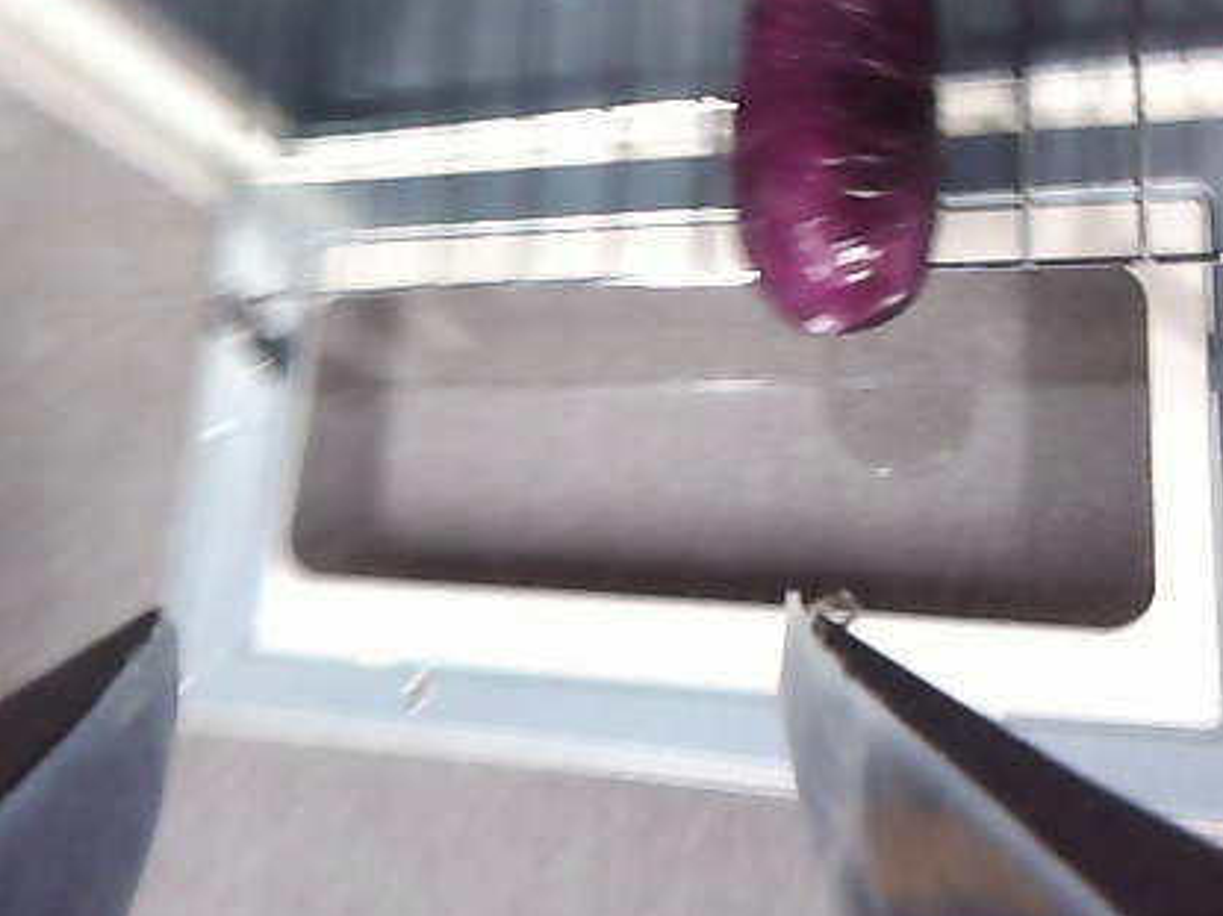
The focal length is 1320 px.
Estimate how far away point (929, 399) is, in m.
0.35
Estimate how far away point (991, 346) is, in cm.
35.3
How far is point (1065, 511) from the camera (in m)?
0.34
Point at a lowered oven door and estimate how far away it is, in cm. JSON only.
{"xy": [738, 670], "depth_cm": 31.4}
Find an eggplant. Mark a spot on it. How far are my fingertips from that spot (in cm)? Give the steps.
Where the fingertips would meet: at (491, 641), depth ≈ 13.4 cm
Eggplant: at (844, 66), depth ≈ 25.9 cm
Ahead = object depth - fingertip depth = 25.9 - 13.4 = 12.5 cm
Right of the fingertips ≈ 6.9 cm
Down from the fingertips ≈ -8.8 cm
Distance = sqrt(ahead^2 + right^2 + down^2) = sqrt(12.5^2 + 6.9^2 + (-8.8)^2) = 16.8 cm
